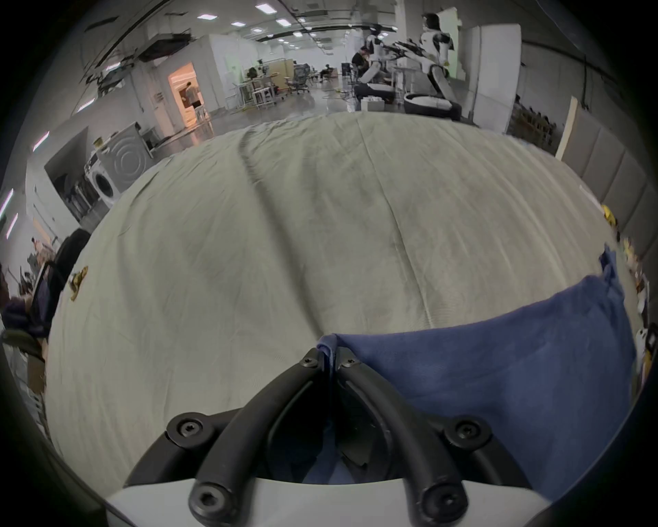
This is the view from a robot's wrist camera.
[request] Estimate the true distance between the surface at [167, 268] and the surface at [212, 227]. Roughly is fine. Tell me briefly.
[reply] I get 8 centimeters.
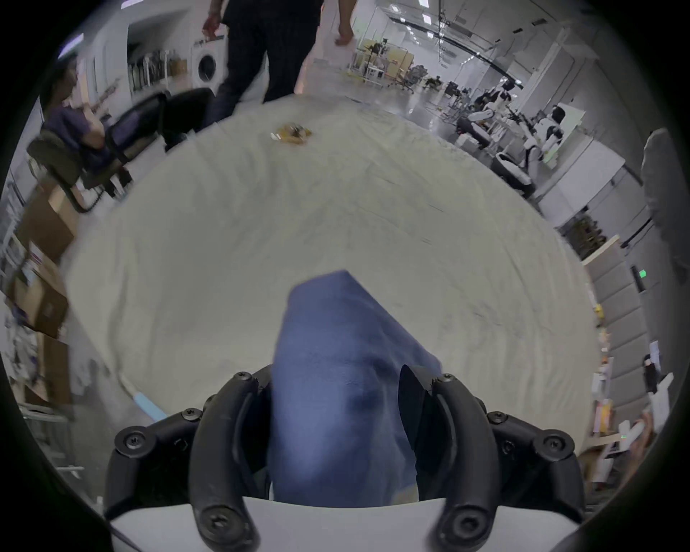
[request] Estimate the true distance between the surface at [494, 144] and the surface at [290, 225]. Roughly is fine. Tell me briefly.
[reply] I get 455 centimeters.
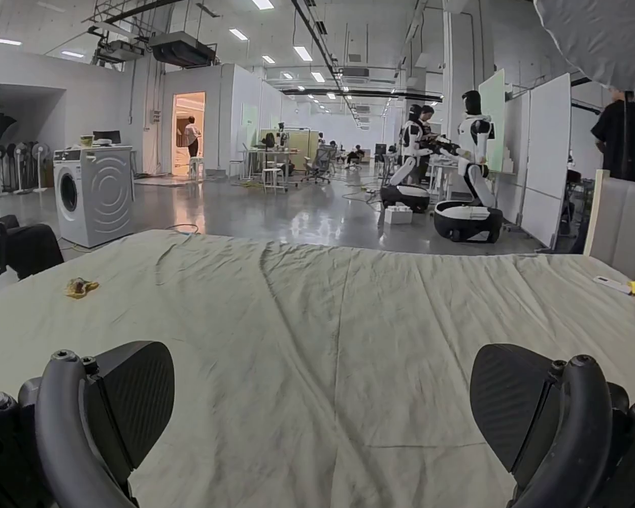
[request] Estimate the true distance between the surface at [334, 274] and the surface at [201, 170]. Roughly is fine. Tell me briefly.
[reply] I get 690 centimeters.
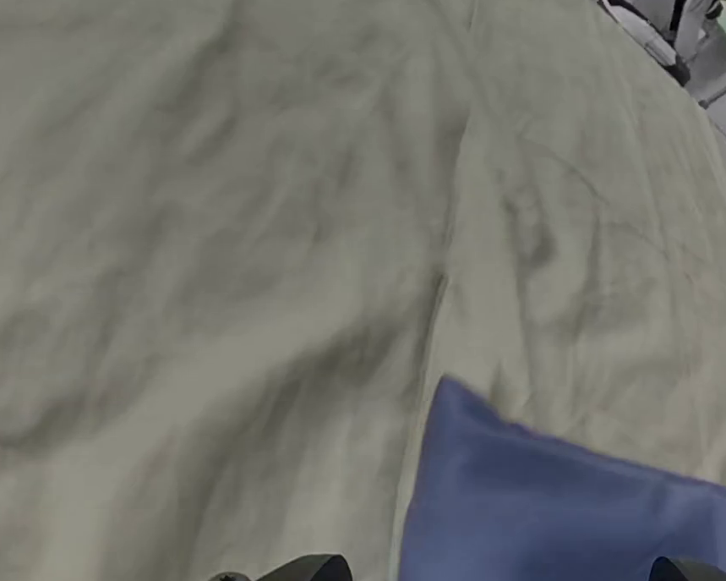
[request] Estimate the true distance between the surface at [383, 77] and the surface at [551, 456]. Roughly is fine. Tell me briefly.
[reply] I get 20 centimeters.
